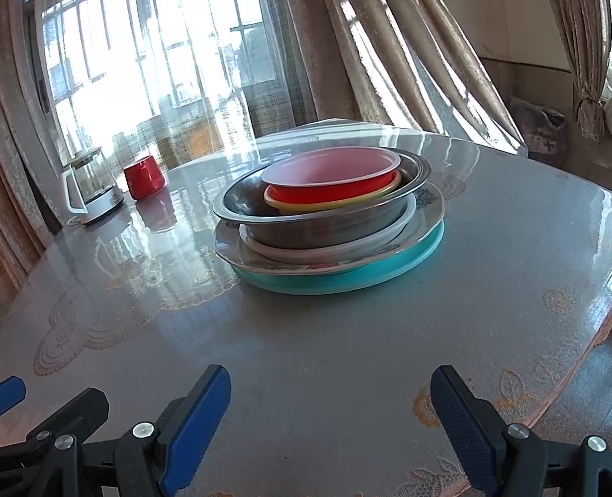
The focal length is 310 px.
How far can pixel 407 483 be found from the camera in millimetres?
101

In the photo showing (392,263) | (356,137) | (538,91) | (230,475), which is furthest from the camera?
(538,91)

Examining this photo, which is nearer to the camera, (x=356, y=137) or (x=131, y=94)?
(x=356, y=137)

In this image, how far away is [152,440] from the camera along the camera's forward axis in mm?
63

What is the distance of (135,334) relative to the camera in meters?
0.235

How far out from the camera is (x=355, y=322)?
7.74 inches

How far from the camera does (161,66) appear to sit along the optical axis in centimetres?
94.3

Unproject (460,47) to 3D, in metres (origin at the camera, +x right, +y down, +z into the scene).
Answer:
(0.661, -0.935, 1.028)

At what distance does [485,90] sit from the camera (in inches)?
44.34

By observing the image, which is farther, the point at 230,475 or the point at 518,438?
the point at 230,475

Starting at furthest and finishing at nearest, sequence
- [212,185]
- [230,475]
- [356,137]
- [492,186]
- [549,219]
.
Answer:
1. [356,137]
2. [212,185]
3. [492,186]
4. [549,219]
5. [230,475]

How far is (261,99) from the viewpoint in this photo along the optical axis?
3.723 ft

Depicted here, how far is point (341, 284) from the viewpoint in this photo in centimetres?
20.6

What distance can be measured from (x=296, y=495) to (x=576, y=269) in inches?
10.58

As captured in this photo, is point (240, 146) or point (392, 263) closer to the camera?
point (392, 263)

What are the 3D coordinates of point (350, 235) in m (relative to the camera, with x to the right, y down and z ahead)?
(0.030, -0.009, 0.205)

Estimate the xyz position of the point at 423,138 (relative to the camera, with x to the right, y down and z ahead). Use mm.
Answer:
(245, -241, 588)

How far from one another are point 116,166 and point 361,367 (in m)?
1.197

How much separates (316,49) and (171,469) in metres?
1.229

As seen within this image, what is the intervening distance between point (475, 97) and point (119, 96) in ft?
5.053

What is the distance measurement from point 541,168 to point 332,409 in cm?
48.6

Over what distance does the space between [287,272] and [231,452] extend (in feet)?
0.381

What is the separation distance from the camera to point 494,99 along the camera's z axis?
1136 millimetres
